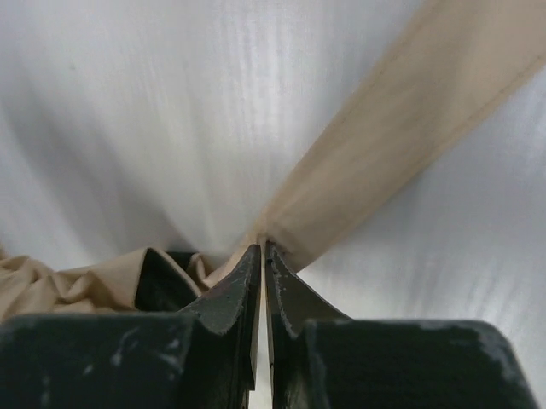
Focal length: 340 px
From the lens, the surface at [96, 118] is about 6.3 in away.
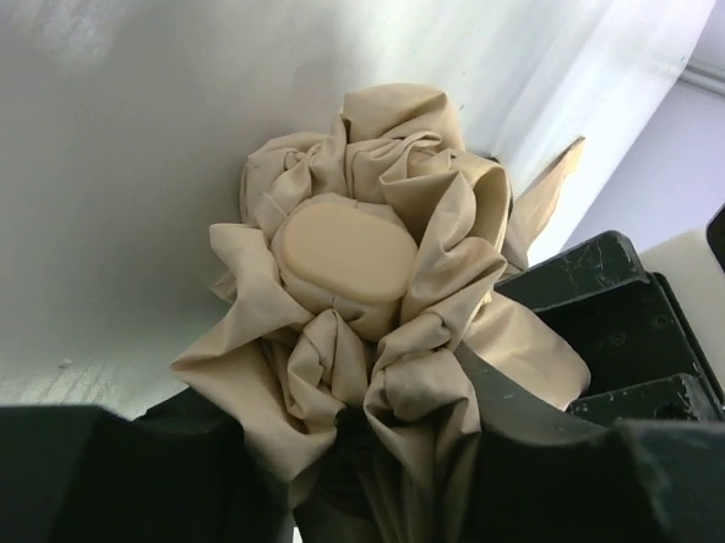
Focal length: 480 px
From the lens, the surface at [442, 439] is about 3.2 in away.
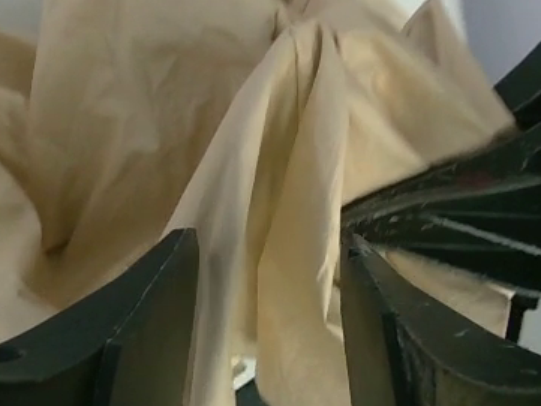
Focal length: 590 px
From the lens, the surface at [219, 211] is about 6.3 in away.
